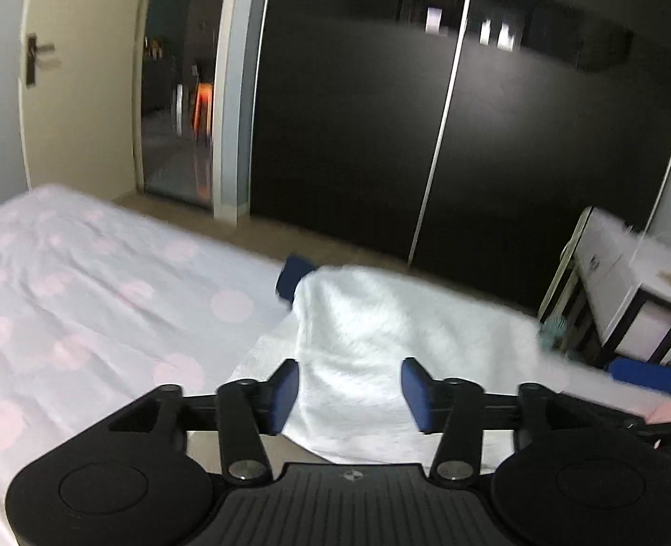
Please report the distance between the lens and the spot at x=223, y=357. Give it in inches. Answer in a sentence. The spot at x=223, y=357 appears at a camera distance of 15.9 in.
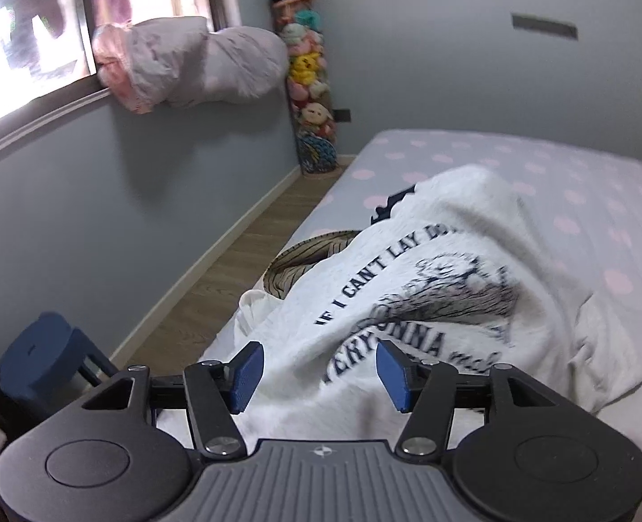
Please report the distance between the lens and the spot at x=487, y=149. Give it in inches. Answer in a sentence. The spot at x=487, y=149 appears at a camera distance of 38.7 in.
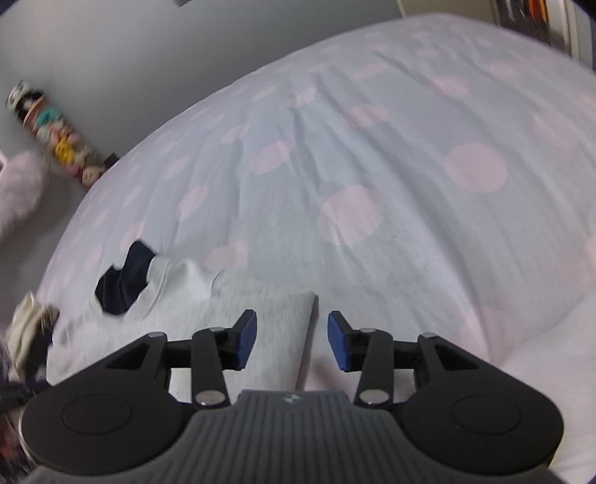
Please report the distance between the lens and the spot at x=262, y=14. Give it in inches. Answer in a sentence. The spot at x=262, y=14 appears at a camera distance of 43.9 in.
